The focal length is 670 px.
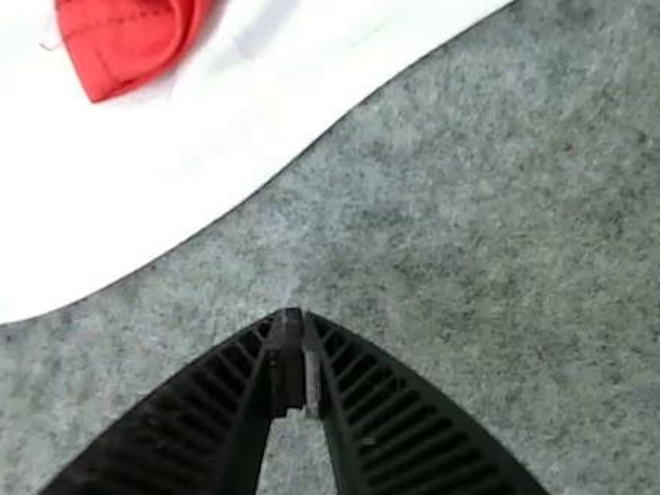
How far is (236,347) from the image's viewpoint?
118mm

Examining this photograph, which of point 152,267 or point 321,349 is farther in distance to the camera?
point 152,267

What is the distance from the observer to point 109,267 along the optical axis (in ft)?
0.43

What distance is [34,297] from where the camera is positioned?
0.435 feet

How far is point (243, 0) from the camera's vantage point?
0.12 meters

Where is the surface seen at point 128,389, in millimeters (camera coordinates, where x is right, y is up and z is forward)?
(-42, -29, 142)

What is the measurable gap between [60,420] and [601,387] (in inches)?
4.46

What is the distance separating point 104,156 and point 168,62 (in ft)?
0.08

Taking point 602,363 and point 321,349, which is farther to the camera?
point 602,363

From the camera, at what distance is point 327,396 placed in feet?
0.35

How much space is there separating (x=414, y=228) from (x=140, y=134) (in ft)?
0.19

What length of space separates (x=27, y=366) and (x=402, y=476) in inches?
3.51

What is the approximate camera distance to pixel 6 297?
0.13 m

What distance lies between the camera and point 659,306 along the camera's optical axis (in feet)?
0.46

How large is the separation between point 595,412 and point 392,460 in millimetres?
74

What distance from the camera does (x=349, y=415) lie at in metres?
0.10

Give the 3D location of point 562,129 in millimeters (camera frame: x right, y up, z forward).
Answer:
(46, 23, 134)

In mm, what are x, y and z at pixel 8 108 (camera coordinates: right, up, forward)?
(-60, 26, 126)

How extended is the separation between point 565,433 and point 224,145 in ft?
0.31

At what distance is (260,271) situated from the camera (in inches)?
5.42
